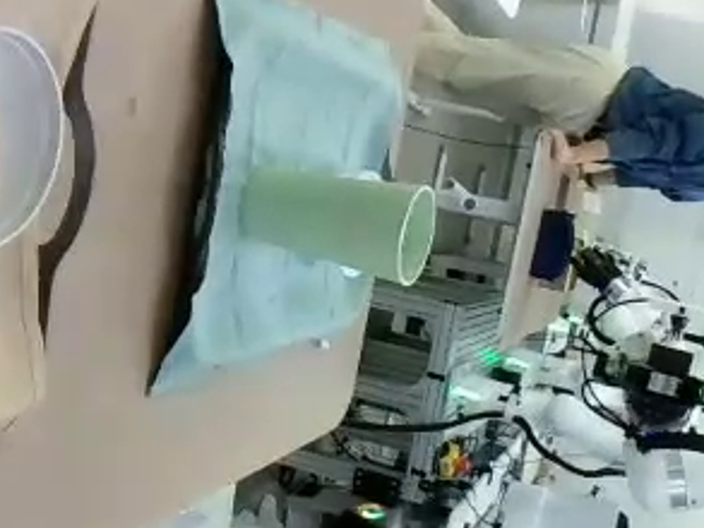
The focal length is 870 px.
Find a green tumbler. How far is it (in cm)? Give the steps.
Position in the image: (368, 224)
Opposite edges: (243, 192), (430, 239)
Apparent size = √((430 - 243)² + (239 - 192)²) = 193 px
Physical size ≈ 17.0 cm
Distance = focal length · physical size / apparent size = 870 · 17.0 / 193 = 76.6 cm
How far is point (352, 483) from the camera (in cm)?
267.6
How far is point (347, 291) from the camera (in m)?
1.03
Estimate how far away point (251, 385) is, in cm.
88.8
